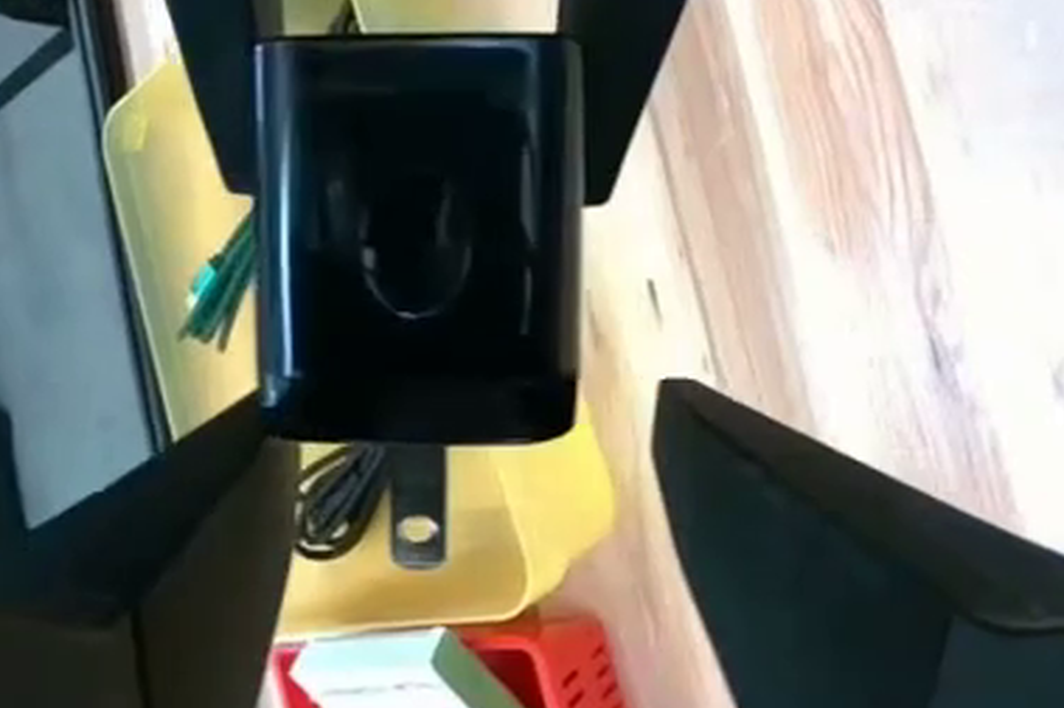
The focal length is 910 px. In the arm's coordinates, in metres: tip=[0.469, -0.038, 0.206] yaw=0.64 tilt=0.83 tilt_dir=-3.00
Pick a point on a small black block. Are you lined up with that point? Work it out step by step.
Small black block: pixel (419, 231)
Spot straight below the gripper: (943, 336)
Gap right in the image ≈ 0.015 m, ignoring height (the point only appears left of the landing spot because of the viewpoint)
Gap up in the image ≈ 0.021 m
Image right, in the arm's axes = (cos(yaw), sin(yaw)) = (cos(0.64), sin(0.64)) = (0.802, 0.597)
Image up, in the arm's axes = (-sin(yaw), cos(yaw)) = (-0.597, 0.802)
Move = gap right · image right + gap up · image up = 0.015 · (0.802, 0.597) + 0.021 · (-0.597, 0.802) = (-0.001, 0.026) m
New position = tip + move = (0.469, -0.038) + (-0.001, 0.026) = (0.468, -0.012) m
Length of the move = √((-0.001)² + 0.026²) = 0.026 m
Lined up (within 0.02 m)? 0.026 ≥ 0.02, so no
